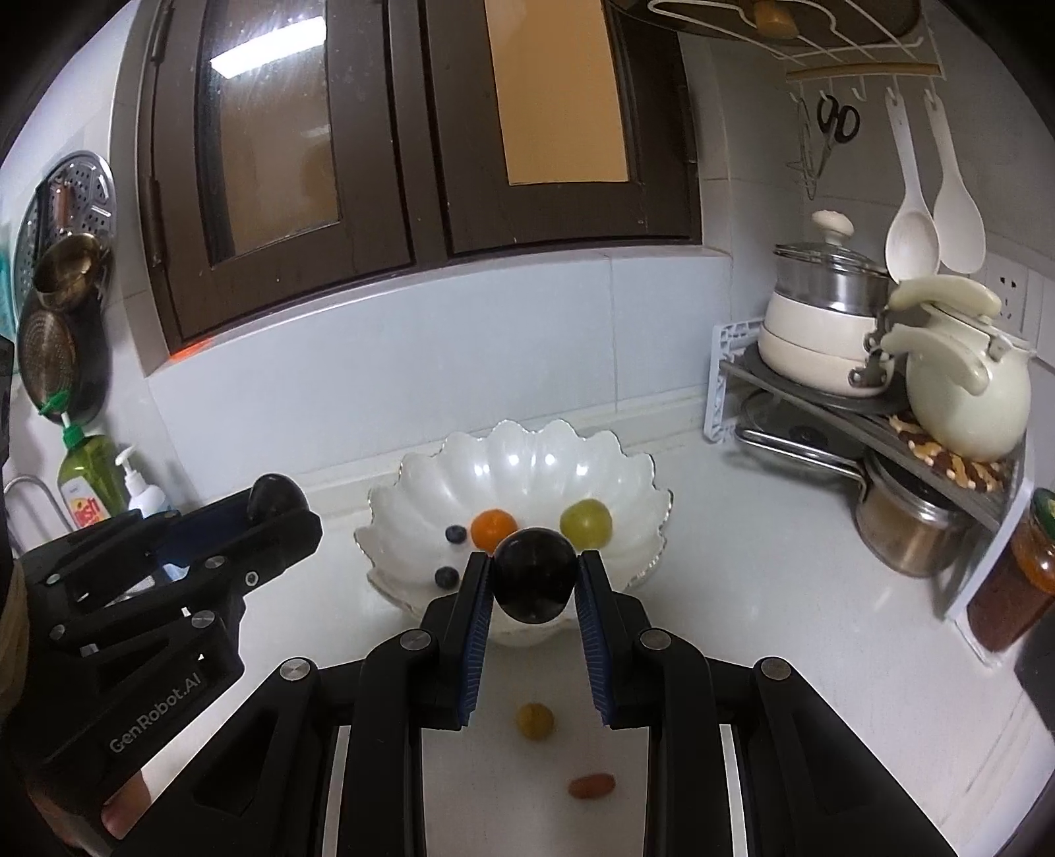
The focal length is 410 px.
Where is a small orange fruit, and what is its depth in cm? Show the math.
Location: (493, 529)
Edges: (474, 544), (507, 513)
Size in the image = √((507 − 474)² + (544 − 513)²) = 45 px
Actual size ≈ 4.3 cm
Distance from the camera = focal length × actual size / size in the image = 410 × 4.3 / 45 = 39.2 cm
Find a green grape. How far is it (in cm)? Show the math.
Location: (585, 522)
Edges: (571, 505), (606, 544)
Size in the image = √((606 − 571)² + (544 − 505)²) = 52 px
Actual size ≈ 4.8 cm
Distance from the camera = focal length × actual size / size in the image = 410 × 4.8 / 52 = 37.8 cm
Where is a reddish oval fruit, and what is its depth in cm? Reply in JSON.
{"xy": [591, 784], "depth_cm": 18.9}
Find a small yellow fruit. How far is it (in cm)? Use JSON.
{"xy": [535, 720], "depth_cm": 22.7}
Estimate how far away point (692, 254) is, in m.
0.454
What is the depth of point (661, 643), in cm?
7.1
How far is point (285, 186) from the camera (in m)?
0.344
